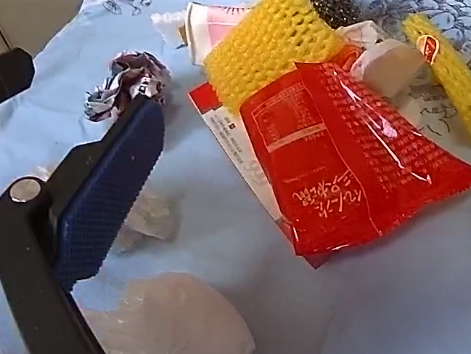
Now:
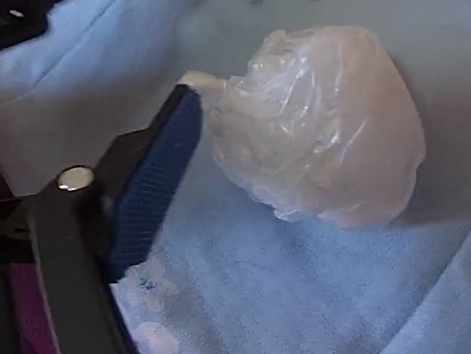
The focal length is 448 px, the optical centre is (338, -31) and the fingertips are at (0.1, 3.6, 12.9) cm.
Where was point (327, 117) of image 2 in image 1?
[178, 330]
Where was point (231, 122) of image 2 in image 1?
[115, 338]
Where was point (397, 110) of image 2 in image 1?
[227, 319]
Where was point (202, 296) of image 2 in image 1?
out of view
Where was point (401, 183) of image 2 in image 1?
out of view
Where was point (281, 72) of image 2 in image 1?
[141, 306]
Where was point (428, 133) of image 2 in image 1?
[253, 331]
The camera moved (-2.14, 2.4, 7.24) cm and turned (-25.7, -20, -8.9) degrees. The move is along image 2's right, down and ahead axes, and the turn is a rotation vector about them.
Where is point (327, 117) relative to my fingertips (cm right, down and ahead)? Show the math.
In image 1: (178, 330)
Lens distortion: too large to triangulate
Estimated depth: about 10.5 cm
Right of the camera = (x - centre x) * depth / focal length = (327 - 338) * 10.5 / 448 = -0.3 cm
Down from the camera = (y - centre y) * depth / focal length = (117 - (-31)) * 10.5 / 448 = 3.5 cm
Offset = (right, down, depth) - fingertips = (-0.3, 3.5, 10.5) - (0.1, 3.6, 12.9) = (-0.4, -0.1, -2.4) cm
Between the fingers? yes
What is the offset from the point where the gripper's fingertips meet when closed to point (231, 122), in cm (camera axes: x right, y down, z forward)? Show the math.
In image 1: (115, 338)
Lens distortion: too large to triangulate
Estimated depth: about 11.2 cm
Right of the camera: about -2.9 cm
Down from the camera: about 4.1 cm
Offset = (right, down, depth) - fingertips = (-2.9, 4.1, 11.2) - (0.1, 3.6, 12.9) = (-3.0, 0.5, -1.7) cm
Between the fingers? maybe
